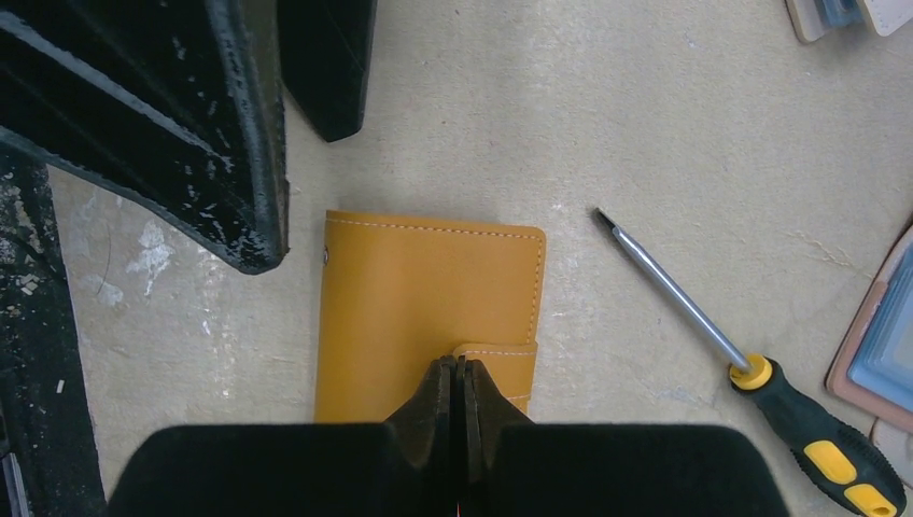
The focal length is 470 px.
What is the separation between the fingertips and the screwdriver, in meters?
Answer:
Around 0.185 m
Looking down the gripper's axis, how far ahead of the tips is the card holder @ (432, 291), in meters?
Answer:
Around 0.016 m
